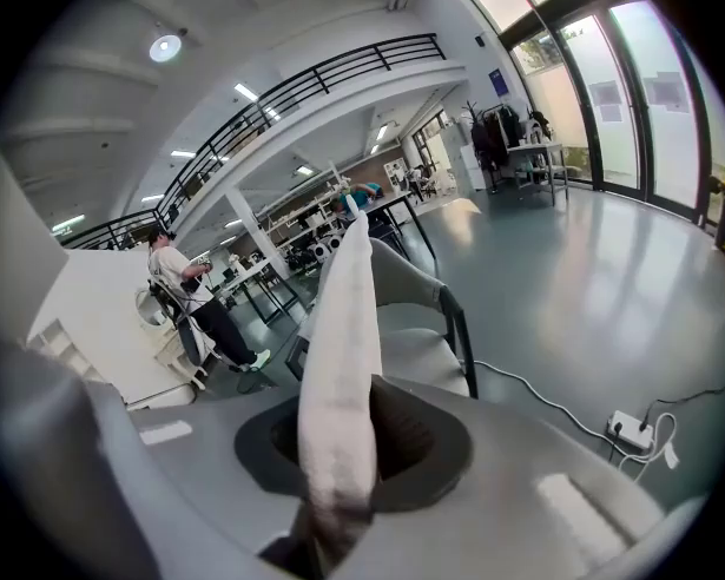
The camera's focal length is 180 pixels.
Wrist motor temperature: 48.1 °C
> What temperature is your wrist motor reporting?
48.1 °C
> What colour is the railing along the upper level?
Black
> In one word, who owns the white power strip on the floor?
Unknown
> please estimate depth for pixel (256,344)
Measure in feet. Digits only.
6.9
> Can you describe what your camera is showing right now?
A wide fisheye view of a bright indoor workspace with a pale, elongated object rising in front of the camera, a chair and tables beyond it, a person standing on the left, and tall glass doors on the right.
> Where along the depth axis is the chair seat at (419,344), counting from the camera (feet)? Digits only.
1.8
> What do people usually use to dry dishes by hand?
A dish towel
